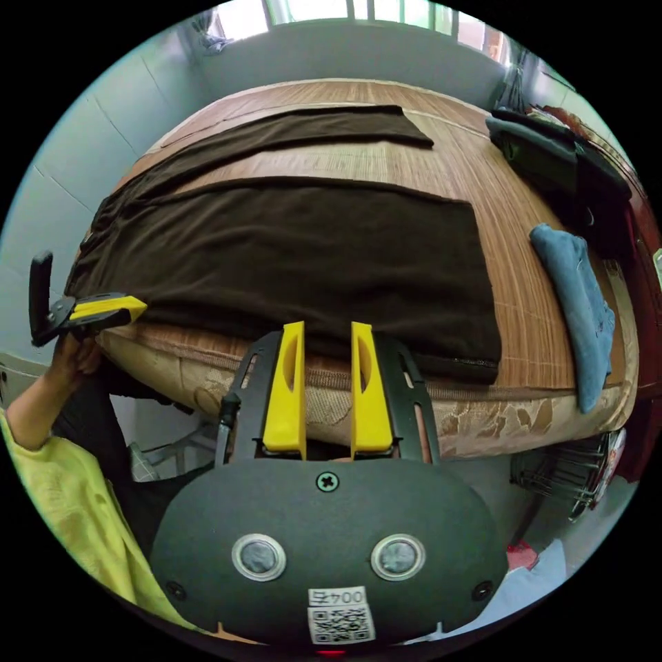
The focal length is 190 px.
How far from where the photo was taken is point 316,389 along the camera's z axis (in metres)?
0.19

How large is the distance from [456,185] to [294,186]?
29.7 centimetres

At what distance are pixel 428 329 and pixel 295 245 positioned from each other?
18.4 cm

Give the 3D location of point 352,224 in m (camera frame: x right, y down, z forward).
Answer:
(0.032, -0.142, 0.227)

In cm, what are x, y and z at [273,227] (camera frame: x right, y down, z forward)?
(-7.4, -14.2, 23.2)

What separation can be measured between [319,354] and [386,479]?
0.15m

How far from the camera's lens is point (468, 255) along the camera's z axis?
20.7 centimetres

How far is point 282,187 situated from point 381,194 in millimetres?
156

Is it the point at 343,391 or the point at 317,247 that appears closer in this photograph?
the point at 343,391

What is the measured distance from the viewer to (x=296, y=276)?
213mm

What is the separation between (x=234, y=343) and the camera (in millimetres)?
203

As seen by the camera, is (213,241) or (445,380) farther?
(213,241)

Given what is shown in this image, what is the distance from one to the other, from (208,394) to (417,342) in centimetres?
24.7

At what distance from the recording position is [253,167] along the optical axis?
27.7cm

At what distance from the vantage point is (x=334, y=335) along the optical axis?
18.9 centimetres

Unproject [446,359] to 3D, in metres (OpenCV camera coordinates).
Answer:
(0.124, 0.027, 0.180)

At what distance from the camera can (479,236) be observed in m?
0.23

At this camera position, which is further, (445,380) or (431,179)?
(431,179)

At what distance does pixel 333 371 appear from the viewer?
19.2 centimetres

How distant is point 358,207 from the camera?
0.767 feet

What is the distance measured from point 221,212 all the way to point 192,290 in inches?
5.52
